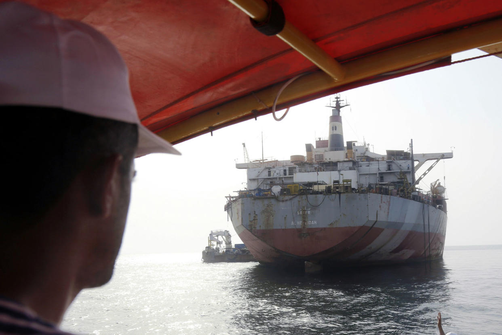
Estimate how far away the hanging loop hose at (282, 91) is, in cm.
270.1
